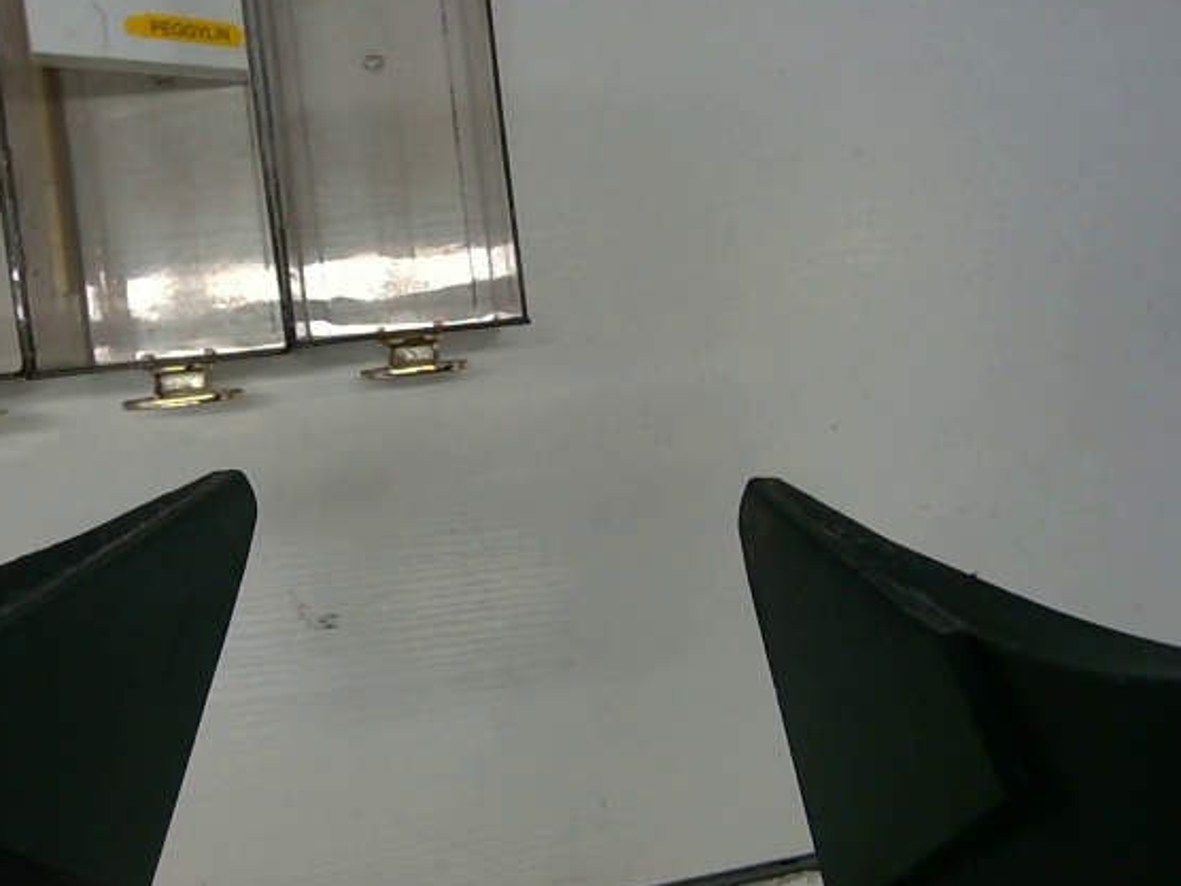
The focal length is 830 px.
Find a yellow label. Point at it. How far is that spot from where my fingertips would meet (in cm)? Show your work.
Where the fingertips would meet: pixel (496, 490), depth ~ 14.9 cm
Yellow label: pixel (149, 26), depth ~ 28.3 cm
Forward = object depth - fingertip depth = 28.3 - 14.9 = 13.4 cm
Right of the fingertips ~ -12.4 cm
Down from the fingertips ~ -14.4 cm
Distance = sqrt(forward**2 + right**2 + down**2) = sqrt(13.4**2 + (-12.4)**2 + (-14.4)**2) = 23.3 cm
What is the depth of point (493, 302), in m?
0.338
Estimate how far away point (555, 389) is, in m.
0.344
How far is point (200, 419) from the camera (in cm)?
31.9
